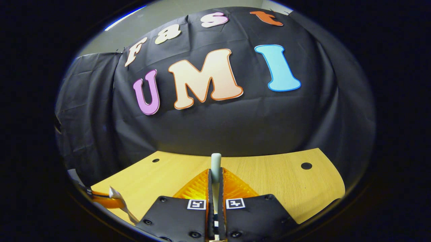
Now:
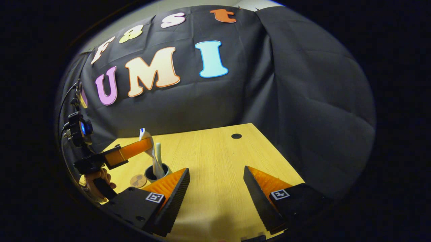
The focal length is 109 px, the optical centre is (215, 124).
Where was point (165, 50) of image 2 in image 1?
[218, 53]
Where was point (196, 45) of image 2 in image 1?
[256, 49]
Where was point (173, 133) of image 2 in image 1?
[229, 157]
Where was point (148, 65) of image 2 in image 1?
[199, 70]
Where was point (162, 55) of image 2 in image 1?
[215, 58]
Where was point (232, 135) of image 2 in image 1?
[302, 165]
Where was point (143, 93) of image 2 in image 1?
[194, 106]
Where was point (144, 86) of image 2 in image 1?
[195, 97]
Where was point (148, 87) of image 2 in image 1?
[201, 99]
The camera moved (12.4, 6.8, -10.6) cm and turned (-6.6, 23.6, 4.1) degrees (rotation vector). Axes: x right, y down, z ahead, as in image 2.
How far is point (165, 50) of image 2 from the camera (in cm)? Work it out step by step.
Same point in image 1: (218, 53)
Lens distortion: too large to triangulate
Depth: about 45.1 cm
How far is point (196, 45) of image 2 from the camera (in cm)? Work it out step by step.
Same point in image 1: (256, 49)
Lens distortion: too large to triangulate
Depth: about 47.5 cm
